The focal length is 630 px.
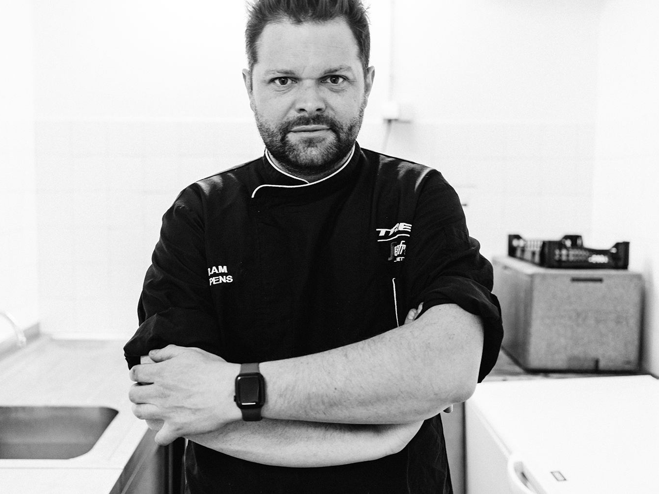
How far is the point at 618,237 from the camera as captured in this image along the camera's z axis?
2295mm

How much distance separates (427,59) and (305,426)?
1.86 metres

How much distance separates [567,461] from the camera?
137 centimetres

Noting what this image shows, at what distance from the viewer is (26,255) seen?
7.79ft

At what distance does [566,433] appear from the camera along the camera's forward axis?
152cm

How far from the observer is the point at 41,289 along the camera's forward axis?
246cm

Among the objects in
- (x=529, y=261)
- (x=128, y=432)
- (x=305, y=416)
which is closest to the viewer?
(x=305, y=416)

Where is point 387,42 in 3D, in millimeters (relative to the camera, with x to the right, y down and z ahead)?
(222, -789, 2441)

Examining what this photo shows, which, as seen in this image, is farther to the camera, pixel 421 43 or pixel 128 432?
pixel 421 43

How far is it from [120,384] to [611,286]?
1.57 m

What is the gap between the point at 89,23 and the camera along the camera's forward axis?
238cm

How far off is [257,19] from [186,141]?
4.69ft

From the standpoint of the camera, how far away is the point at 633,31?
218cm

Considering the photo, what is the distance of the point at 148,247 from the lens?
247 centimetres

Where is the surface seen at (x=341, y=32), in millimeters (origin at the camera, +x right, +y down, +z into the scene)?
(19, -354, 1043)

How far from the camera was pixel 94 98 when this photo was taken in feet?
7.86

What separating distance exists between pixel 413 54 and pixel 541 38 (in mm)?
495

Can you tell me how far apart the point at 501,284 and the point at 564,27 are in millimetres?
1032

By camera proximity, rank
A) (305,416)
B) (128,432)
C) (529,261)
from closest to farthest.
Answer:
(305,416) < (128,432) < (529,261)

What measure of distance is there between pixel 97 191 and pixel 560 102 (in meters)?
1.84

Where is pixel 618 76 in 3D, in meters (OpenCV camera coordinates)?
(1.04, -0.61, 2.29)

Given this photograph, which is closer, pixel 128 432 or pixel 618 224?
pixel 128 432

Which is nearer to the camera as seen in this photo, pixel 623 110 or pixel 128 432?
pixel 128 432
